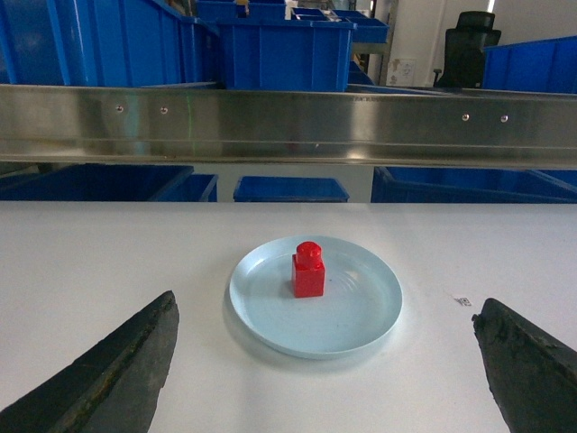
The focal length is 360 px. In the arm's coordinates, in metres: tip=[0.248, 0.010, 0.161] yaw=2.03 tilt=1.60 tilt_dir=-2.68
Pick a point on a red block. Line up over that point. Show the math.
Red block: pixel (308, 270)
Where the gripper would land: below the image
Gap right in the image ≈ 0.004 m
Gap up in the image ≈ 0.228 m
Image right, in the arm's axes = (cos(yaw), sin(yaw)) = (cos(2.03), sin(2.03)) = (-0.443, 0.896)
Image up, in the arm's axes = (-sin(yaw), cos(yaw)) = (-0.896, -0.443)
Move = gap right * image right + gap up * image up = 0.004 * (-0.443, 0.896) + 0.228 * (-0.896, -0.443) = (-0.206, -0.097) m
Target = tip + move = (0.248, 0.010) + (-0.206, -0.097) = (0.042, -0.087) m
Distance to move = sqrt((-0.206)^2 + (-0.097)^2) = 0.228 m
Lined up before moving (within 0.02 m)? 0.228 >= 0.02, so no
